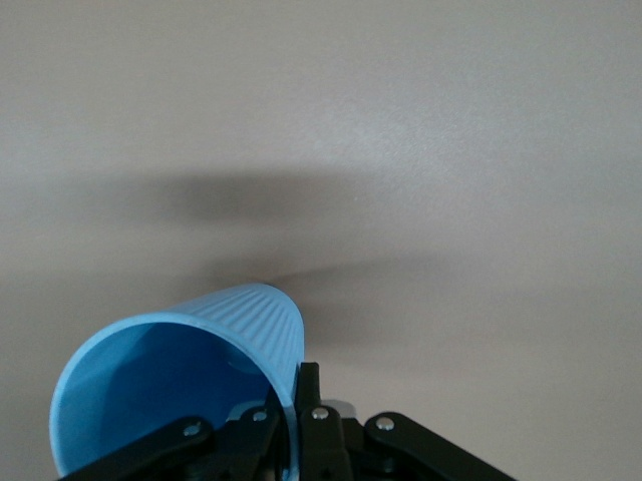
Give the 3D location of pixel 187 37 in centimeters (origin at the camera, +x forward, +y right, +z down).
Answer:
(21.5, -7.6, -11.4)

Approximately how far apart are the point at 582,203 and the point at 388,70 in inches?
5.58

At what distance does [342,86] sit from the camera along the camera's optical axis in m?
0.220

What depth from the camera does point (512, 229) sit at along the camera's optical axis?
0.776ft

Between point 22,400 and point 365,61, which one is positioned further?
point 22,400

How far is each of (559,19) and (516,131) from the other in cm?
6.3

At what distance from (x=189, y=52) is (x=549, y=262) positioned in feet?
0.814

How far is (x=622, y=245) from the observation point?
0.238m

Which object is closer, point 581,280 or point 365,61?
point 365,61

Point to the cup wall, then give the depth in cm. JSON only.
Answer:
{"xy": [181, 380], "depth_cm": 19.5}

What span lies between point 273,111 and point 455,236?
13.2cm

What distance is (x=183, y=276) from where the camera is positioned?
24.2 cm

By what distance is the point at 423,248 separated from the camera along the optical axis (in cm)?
23.9

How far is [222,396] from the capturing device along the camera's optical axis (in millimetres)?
209

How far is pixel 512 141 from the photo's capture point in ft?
0.742

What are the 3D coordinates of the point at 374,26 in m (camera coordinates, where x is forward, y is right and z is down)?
(0.214, 0.028, -0.120)

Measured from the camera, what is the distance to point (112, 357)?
0.151 m

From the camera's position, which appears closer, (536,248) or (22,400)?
(536,248)
